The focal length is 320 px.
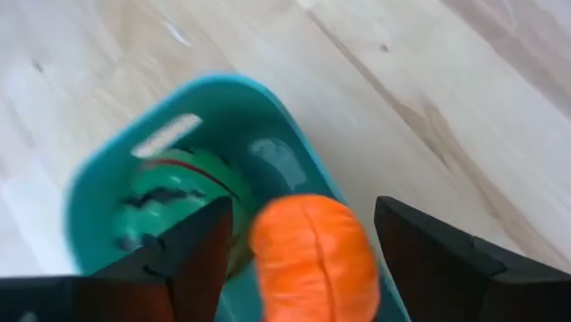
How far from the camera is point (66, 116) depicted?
204 millimetres

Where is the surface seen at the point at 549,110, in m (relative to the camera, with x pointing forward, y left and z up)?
(0.129, -0.106, 0.020)

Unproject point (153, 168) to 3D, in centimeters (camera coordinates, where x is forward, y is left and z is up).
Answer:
(12.0, 5.1, -0.3)

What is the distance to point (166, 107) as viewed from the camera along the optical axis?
4.44 inches

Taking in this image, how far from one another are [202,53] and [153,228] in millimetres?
104

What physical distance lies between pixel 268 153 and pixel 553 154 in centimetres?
11.9

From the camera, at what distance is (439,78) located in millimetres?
141

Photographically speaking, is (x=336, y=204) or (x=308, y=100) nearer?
(x=336, y=204)

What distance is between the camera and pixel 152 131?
12.0cm

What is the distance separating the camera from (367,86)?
0.491 feet

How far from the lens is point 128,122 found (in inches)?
7.47

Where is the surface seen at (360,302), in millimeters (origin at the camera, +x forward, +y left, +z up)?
(89, -21, -40)

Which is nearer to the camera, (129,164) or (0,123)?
(129,164)

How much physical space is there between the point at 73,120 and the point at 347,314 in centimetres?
20.6

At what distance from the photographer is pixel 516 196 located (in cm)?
13.1

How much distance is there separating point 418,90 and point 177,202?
113 millimetres

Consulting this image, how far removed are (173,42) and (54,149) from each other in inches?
4.37

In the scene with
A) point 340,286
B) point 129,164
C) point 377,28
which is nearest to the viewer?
point 340,286

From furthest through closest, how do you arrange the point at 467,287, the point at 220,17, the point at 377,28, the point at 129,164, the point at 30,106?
the point at 30,106, the point at 220,17, the point at 377,28, the point at 129,164, the point at 467,287

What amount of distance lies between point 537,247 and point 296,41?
13.8cm

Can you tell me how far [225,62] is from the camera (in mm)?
172

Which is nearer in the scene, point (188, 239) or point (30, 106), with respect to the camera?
point (188, 239)

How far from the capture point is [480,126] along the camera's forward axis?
0.136 meters
